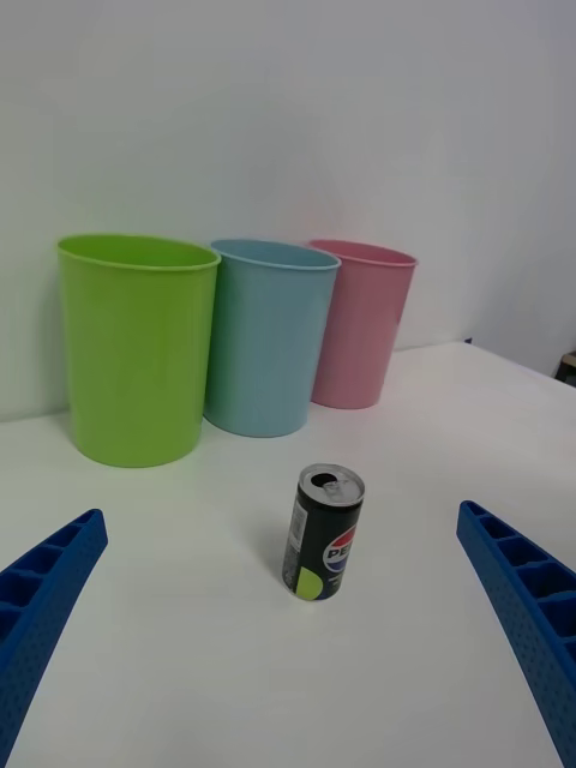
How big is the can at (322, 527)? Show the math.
Real span ~ 11.3 cm
Endpoints: (309, 600), (335, 465)
Span in pixels = sqrt((335 - 309)**2 + (600 - 465)**2) = 137 px
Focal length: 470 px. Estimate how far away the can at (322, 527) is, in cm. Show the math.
Depth = focal length * real span / span in pixels = 470 * 11.3 / 137 = 38.8 cm
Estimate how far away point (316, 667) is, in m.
0.334
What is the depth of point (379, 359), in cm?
69.4
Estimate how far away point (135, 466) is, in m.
0.516
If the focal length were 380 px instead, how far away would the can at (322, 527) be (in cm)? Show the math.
Depth = focal length * real span / span in pixels = 380 * 11.3 / 137 = 31.3 cm
